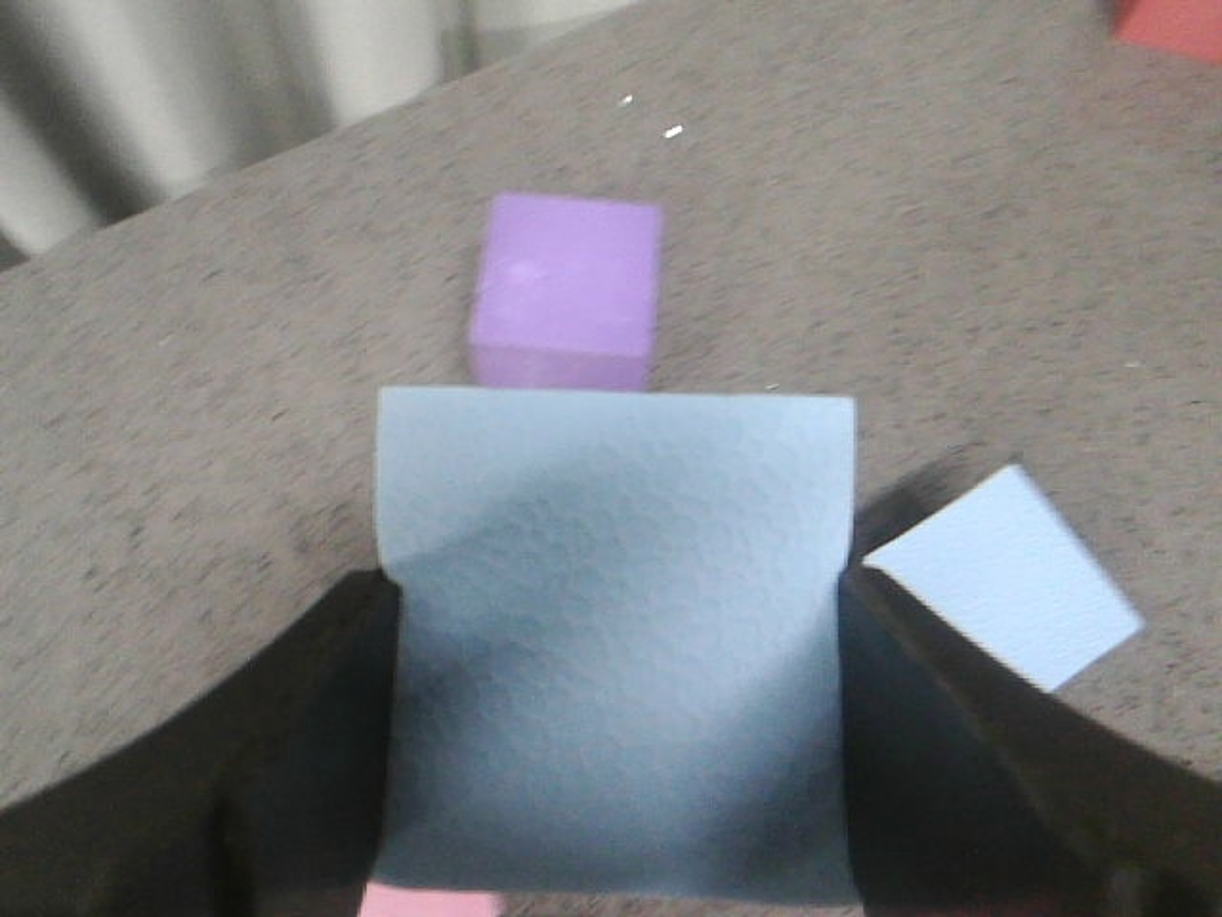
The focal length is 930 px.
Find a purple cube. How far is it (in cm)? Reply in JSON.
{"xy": [566, 306], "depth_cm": 30.9}
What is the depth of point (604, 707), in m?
0.109
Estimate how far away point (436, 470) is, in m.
0.113
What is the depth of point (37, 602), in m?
0.321
